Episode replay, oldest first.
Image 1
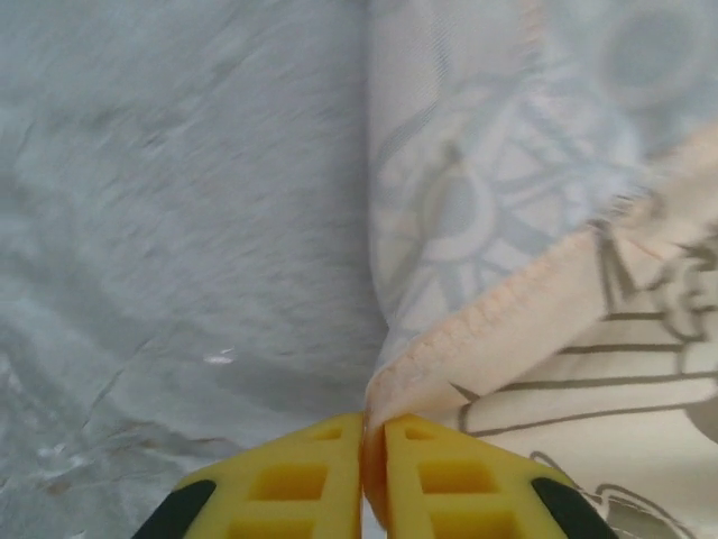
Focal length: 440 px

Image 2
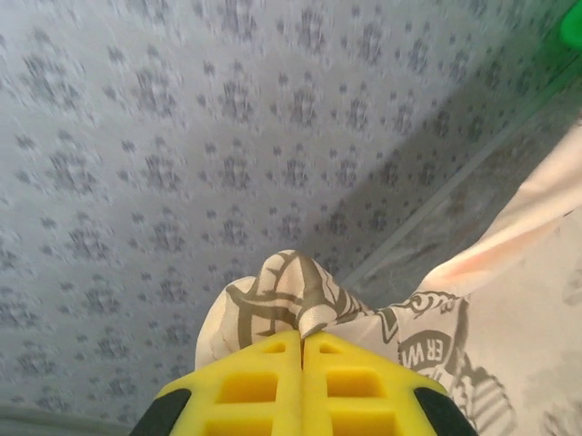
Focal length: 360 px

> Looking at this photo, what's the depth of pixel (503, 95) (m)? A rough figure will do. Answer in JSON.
{"estimate_m": 0.60}
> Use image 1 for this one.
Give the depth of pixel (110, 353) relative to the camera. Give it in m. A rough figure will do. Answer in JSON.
{"estimate_m": 0.12}
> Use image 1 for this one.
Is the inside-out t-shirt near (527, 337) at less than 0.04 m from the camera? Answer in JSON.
{"estimate": false}
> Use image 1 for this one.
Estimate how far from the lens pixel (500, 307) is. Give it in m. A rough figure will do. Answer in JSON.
{"estimate_m": 0.10}
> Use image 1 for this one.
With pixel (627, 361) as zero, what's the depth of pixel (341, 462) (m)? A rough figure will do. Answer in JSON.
{"estimate_m": -0.04}
